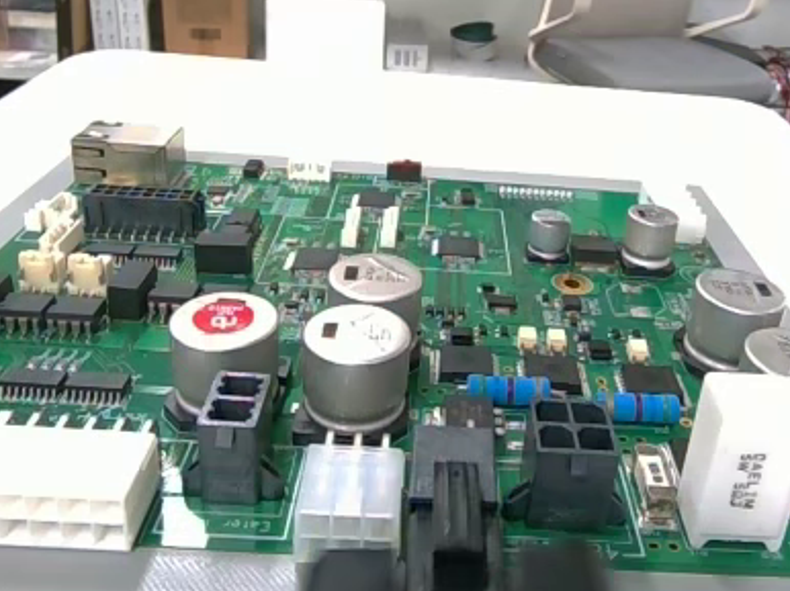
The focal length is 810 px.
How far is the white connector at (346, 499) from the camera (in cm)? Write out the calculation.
Physical size: about 1.5 cm
Opposite edges: (296, 497), (403, 503)
Size in the image = sqrt((403 - 296)^2 + (503 - 497)^2) = 107 px
Distance from the camera = focal length * physical size / size in the image = 810 * 1.5 / 107 = 11.4 cm
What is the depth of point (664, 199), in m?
0.225
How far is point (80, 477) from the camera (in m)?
0.113
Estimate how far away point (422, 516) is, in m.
0.112
